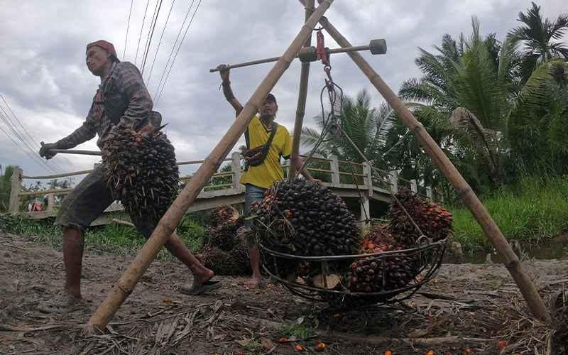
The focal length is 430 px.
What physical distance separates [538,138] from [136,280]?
1504 centimetres

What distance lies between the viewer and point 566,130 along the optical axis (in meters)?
12.6

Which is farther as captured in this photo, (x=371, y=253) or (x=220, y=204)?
(x=220, y=204)

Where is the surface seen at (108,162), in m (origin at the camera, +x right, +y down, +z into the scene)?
(-0.97, -0.08, 2.38)

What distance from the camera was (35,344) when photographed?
2.05m

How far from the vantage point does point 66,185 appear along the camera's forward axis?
40.0ft

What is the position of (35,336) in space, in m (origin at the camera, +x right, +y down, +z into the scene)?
(-1.25, 0.80, 2.15)

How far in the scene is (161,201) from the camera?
245 cm

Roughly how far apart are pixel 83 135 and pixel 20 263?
1632 millimetres

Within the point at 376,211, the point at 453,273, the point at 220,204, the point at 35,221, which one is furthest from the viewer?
the point at 376,211

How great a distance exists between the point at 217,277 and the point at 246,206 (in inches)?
48.2

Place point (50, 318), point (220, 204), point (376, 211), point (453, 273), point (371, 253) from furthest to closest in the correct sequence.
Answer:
1. point (376, 211)
2. point (220, 204)
3. point (453, 273)
4. point (50, 318)
5. point (371, 253)

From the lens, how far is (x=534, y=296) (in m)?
2.29

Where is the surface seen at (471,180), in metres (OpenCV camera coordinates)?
(7.59, 0.13, 17.42)

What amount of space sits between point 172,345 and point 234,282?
8.26 ft

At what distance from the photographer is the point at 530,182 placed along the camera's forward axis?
1100 centimetres

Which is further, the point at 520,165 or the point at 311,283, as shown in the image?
the point at 520,165

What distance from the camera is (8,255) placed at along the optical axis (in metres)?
4.01

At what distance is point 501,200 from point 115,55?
31.5 feet

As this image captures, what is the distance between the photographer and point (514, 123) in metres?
14.7

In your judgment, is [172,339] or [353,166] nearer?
[172,339]

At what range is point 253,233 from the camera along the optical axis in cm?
238

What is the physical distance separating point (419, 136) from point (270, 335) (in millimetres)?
1429
